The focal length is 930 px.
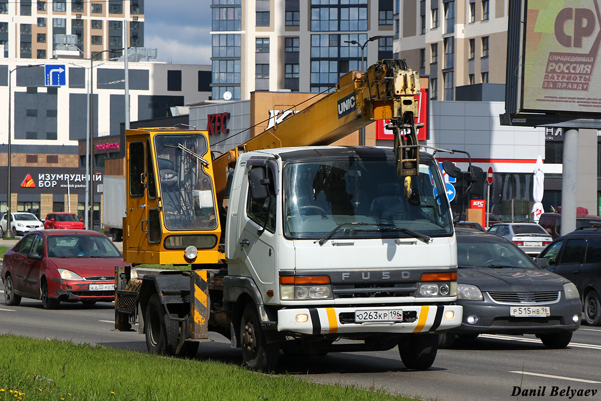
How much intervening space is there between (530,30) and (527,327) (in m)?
18.7

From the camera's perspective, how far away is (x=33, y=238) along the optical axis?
64.3 feet

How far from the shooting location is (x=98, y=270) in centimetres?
1800

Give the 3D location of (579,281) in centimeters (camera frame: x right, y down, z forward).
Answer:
(489, 142, 1627)

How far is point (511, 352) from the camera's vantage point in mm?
12086

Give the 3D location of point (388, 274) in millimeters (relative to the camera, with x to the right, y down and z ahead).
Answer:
(834, 706, 8805)

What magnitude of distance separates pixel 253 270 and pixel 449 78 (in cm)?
7178

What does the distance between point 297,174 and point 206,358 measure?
125 inches

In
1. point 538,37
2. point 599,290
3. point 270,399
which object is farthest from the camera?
point 538,37

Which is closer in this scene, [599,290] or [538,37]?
[599,290]

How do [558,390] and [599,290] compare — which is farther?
[599,290]

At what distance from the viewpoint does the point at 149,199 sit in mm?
11125

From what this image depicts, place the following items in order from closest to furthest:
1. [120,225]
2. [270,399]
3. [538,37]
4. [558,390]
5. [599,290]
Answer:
[270,399]
[558,390]
[599,290]
[538,37]
[120,225]

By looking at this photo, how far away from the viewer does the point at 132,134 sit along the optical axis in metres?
11.5

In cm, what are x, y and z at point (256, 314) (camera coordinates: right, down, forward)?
(-44, 112, 912)

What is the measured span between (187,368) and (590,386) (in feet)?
12.7

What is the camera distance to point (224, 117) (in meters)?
50.5

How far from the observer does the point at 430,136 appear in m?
50.2

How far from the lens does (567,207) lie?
27.9 meters

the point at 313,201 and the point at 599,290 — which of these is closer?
the point at 313,201

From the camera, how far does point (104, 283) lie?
58.9 feet

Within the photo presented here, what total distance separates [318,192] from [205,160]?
267 centimetres

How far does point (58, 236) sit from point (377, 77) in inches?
456
